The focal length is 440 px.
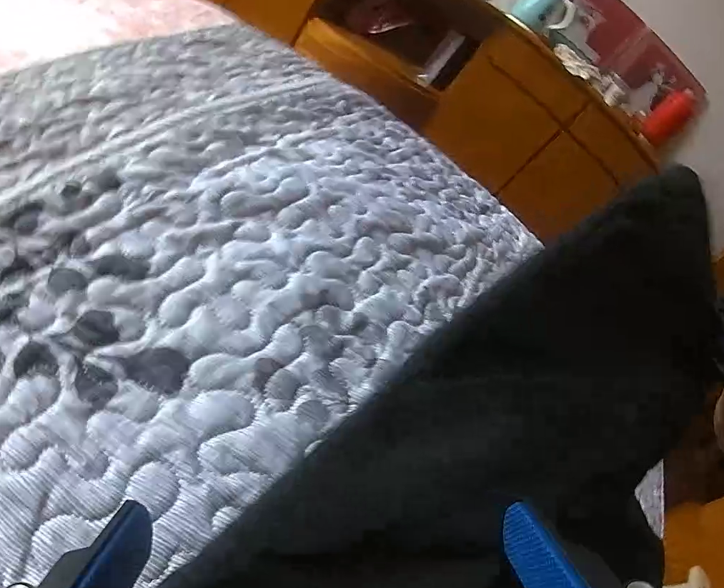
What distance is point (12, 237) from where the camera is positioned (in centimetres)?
15.7

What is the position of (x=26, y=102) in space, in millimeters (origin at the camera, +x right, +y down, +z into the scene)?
(-217, -144, 212)

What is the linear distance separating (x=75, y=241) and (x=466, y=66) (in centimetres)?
148.1

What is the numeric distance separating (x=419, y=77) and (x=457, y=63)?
158 millimetres

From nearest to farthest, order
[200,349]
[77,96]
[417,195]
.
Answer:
[200,349] → [77,96] → [417,195]

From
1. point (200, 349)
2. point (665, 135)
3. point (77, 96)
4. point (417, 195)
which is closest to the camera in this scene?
point (200, 349)

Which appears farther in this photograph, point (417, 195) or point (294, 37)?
point (294, 37)

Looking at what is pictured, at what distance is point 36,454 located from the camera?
0.375 ft

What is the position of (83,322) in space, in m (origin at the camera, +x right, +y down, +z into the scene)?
(-0.114, 0.008, 0.155)

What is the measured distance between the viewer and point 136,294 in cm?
17.7

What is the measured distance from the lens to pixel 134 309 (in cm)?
17.2

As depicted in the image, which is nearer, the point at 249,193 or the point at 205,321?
the point at 205,321

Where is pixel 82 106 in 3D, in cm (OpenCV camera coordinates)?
(-18.1, -13.7, 23.5)

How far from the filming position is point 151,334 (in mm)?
169

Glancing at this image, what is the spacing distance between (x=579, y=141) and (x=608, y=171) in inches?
5.80

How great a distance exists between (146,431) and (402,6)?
1702 mm

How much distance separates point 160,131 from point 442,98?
4.526 feet

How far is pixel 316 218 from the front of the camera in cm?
27.8

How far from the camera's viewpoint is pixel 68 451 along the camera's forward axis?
0.400 feet

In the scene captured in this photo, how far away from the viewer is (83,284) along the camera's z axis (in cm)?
16.5

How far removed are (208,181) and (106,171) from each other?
0.062 metres

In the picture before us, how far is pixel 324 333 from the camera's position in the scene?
22.0cm

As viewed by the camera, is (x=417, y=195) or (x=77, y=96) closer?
(x=77, y=96)
